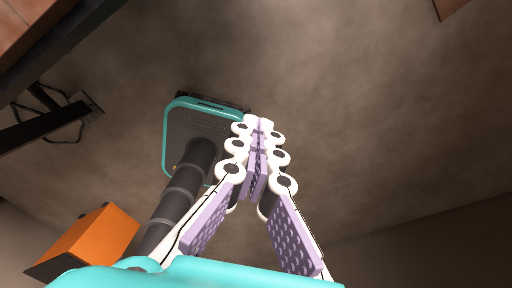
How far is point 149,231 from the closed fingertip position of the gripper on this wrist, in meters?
0.68

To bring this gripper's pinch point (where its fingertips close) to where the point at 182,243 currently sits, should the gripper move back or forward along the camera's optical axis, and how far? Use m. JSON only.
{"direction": "back", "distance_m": 0.091}

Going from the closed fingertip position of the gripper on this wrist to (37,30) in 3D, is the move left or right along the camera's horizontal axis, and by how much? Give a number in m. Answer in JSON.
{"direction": "left", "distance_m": 0.351}

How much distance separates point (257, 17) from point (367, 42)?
616 mm

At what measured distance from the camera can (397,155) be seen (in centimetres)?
143.1

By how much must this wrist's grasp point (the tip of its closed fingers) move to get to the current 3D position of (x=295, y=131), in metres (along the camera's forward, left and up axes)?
(1.202, -0.274, 0.082)

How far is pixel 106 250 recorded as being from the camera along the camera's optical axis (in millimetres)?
1542

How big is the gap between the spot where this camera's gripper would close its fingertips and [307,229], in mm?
86

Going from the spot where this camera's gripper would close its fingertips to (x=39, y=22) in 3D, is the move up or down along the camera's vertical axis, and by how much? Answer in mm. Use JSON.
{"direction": "up", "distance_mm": 183}

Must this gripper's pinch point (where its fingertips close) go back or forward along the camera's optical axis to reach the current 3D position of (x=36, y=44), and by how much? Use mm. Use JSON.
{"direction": "forward", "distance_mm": 193}

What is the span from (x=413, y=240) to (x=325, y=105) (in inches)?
56.52

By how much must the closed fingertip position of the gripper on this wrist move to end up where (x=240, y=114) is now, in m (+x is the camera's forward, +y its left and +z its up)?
(0.949, 0.086, 0.161)

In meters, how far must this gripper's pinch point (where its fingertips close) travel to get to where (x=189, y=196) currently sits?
0.73

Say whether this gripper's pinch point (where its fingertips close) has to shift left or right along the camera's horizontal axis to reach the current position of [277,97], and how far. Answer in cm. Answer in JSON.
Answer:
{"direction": "right", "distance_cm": 13.7}

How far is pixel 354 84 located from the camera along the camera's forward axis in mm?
1186

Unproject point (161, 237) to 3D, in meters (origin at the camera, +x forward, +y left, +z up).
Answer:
(0.633, 0.306, -0.303)

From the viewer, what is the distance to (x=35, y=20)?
0.965 ft

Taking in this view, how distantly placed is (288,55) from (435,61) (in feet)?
2.75

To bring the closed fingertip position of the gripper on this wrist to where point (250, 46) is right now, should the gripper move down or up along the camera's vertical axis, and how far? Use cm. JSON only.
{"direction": "up", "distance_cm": 54.2}

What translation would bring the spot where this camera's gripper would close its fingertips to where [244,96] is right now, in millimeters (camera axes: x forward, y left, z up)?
(1087, 72, 296)
